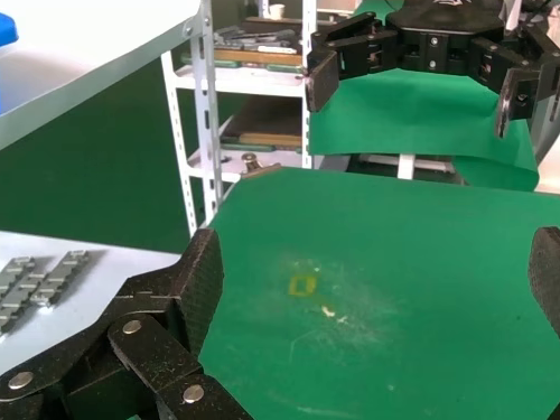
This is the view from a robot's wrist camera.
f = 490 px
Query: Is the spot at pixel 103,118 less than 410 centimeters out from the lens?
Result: Yes.
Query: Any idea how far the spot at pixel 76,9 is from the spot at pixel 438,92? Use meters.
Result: Approximately 1.081 meters.
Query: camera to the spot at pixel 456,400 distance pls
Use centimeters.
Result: Approximately 45.4 centimeters.
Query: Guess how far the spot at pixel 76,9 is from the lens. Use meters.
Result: Approximately 0.530 meters.
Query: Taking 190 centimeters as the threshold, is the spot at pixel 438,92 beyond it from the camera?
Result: No.
